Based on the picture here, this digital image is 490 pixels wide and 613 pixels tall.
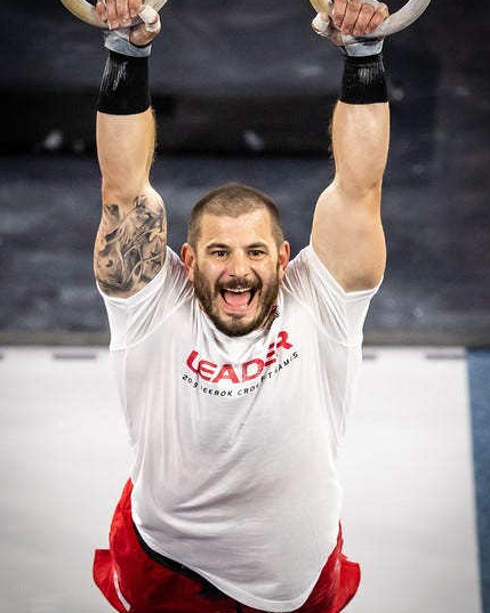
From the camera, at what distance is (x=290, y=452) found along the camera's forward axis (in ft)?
21.0

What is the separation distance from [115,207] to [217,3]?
915 centimetres

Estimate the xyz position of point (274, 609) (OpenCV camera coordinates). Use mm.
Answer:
(82, 837, 6952)

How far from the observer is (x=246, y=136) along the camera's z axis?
14.1m

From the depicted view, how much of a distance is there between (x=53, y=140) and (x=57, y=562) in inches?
178

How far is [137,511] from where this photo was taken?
691 cm

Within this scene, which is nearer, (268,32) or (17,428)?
(17,428)

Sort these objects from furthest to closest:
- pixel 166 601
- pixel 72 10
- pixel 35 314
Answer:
pixel 35 314 > pixel 166 601 > pixel 72 10

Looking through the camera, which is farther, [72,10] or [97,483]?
[97,483]

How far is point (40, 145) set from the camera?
14.2 metres

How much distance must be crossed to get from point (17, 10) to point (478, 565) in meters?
6.15

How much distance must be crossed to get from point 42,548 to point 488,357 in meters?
2.83

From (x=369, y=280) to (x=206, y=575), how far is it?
1205mm

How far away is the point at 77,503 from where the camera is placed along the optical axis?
34.5 ft

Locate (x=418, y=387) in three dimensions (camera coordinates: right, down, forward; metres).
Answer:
(0.79, 0.37, 11.45)

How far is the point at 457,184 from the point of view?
13595 millimetres

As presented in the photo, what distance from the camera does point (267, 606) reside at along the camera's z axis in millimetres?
6936

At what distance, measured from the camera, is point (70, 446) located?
11.0m

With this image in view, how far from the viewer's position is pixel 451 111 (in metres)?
14.3

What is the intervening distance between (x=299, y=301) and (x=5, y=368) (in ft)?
18.0

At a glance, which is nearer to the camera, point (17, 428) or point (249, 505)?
point (249, 505)

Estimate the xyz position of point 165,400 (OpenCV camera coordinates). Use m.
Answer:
(-0.20, 0.24, 6.38)

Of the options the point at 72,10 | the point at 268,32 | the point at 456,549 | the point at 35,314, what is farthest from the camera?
the point at 268,32
